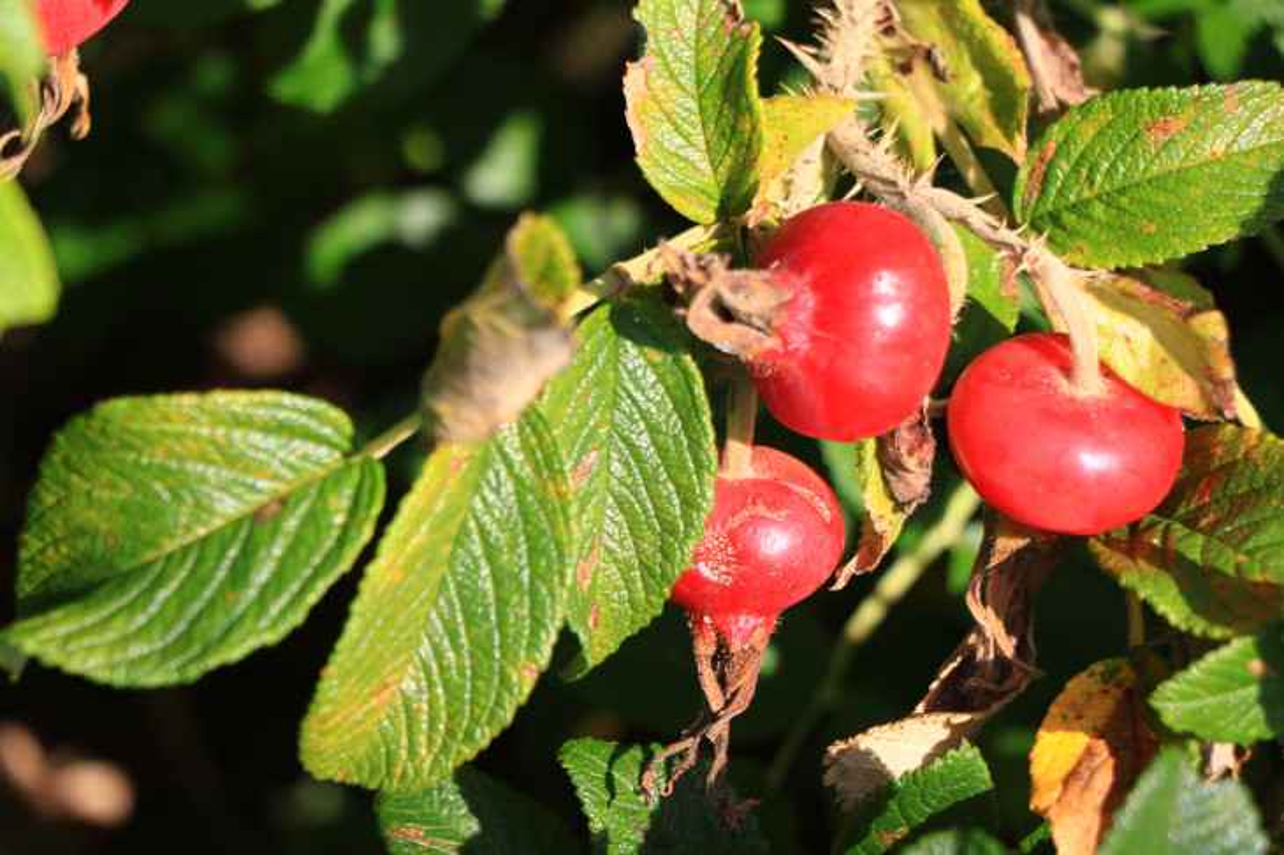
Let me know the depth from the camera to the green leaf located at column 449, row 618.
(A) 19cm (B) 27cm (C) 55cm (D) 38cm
(A) 19cm
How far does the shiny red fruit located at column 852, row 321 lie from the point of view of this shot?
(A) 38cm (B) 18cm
(B) 18cm
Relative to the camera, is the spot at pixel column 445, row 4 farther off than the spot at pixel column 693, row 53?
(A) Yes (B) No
(A) Yes
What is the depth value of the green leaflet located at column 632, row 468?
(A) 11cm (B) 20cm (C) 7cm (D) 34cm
(B) 20cm
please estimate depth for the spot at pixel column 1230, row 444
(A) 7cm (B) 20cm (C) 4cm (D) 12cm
(B) 20cm
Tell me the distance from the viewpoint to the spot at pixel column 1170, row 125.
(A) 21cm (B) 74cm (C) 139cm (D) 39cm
(A) 21cm
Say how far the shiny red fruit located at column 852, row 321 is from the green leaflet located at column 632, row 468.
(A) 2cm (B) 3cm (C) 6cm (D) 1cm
(B) 3cm
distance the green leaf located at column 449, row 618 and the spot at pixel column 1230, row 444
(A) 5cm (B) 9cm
(B) 9cm
